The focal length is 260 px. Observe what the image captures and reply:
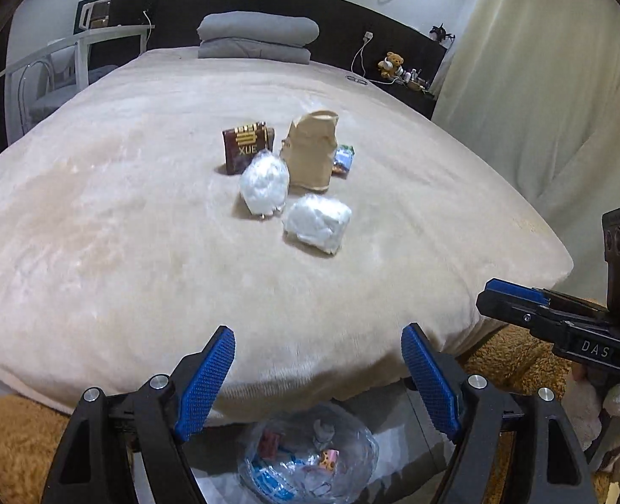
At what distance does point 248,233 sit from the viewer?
0.242 m

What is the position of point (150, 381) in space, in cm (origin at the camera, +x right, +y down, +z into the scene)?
(-5.4, 4.3, 6.9)

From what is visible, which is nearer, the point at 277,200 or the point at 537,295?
the point at 537,295

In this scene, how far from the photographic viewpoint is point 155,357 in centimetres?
15.0

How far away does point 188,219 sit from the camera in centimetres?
23.2

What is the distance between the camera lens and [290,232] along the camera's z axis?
0.820 ft

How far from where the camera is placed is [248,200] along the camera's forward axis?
9.51 inches

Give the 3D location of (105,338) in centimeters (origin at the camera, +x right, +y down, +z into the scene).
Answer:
(-15.0, 6.0, 14.0)

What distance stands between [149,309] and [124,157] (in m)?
0.226

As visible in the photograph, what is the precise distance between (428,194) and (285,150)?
0.860 ft

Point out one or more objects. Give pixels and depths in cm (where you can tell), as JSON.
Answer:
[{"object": "curtain", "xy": [553, 98]}, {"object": "cream blanket", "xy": [106, 242], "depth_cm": 18.5}, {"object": "brown paper bag", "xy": [312, 151], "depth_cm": 26.3}, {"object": "clear plastic-lined bin", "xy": [310, 472]}, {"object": "colourful wrapper", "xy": [344, 159], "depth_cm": 30.8}, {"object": "dark red box", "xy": [245, 147], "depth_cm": 27.5}]

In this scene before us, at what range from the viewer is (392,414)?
589 millimetres

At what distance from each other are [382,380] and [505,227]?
0.425 metres

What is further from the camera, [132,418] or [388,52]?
[388,52]

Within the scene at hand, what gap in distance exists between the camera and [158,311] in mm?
169

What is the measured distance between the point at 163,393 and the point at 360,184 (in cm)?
31.2

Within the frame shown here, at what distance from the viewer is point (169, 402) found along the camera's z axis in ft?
0.213

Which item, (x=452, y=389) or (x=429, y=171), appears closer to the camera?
(x=452, y=389)
